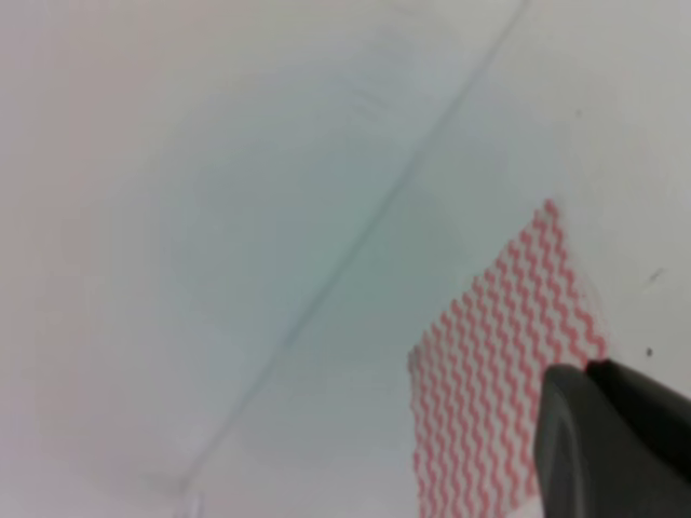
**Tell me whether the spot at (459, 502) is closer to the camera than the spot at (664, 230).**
no

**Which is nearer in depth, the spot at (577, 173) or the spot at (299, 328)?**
the spot at (577, 173)

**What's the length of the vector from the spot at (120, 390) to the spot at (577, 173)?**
79.0 centimeters

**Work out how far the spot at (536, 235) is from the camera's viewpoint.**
48.8 centimeters

